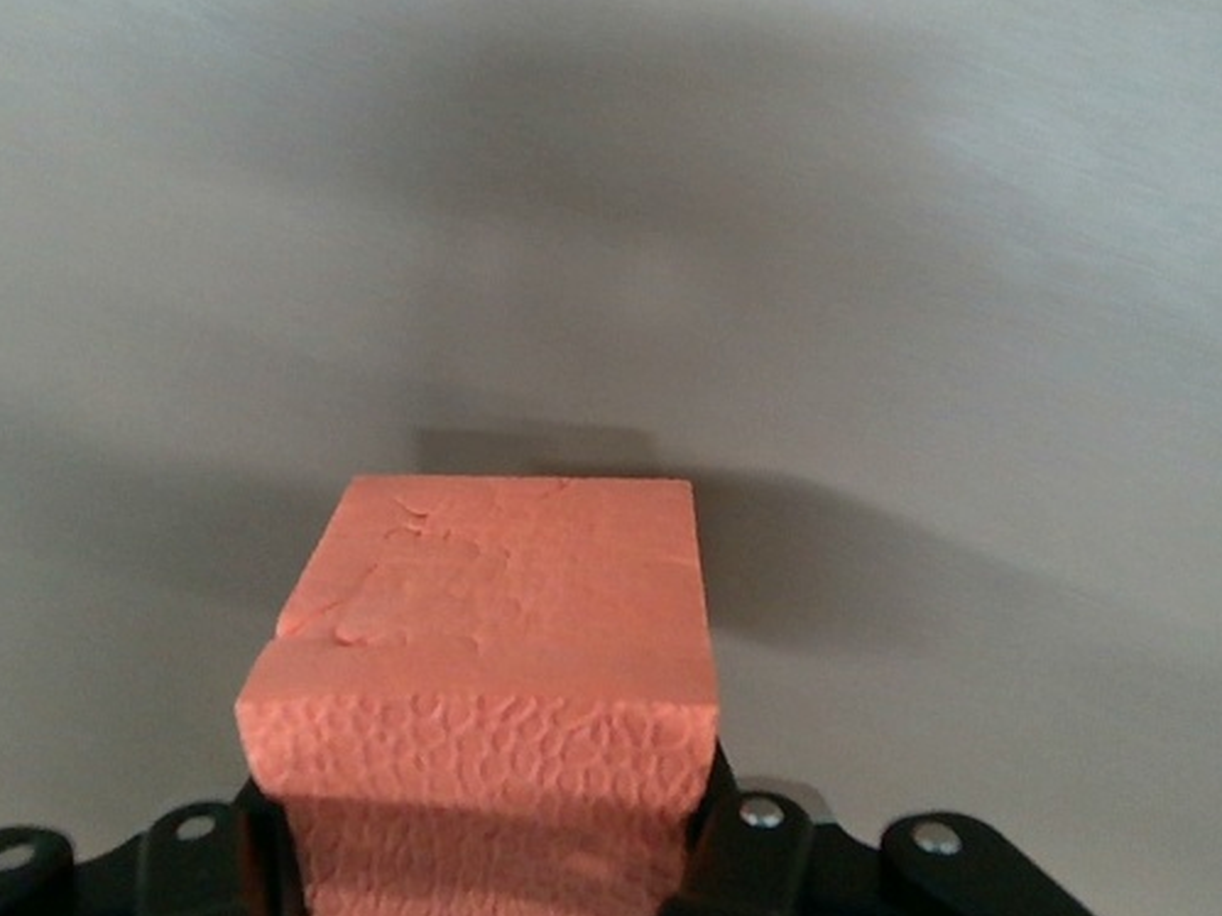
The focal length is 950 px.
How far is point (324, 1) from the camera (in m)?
0.18
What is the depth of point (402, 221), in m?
0.19
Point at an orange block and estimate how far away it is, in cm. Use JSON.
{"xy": [478, 701], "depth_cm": 11.9}
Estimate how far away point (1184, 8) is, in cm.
14.8
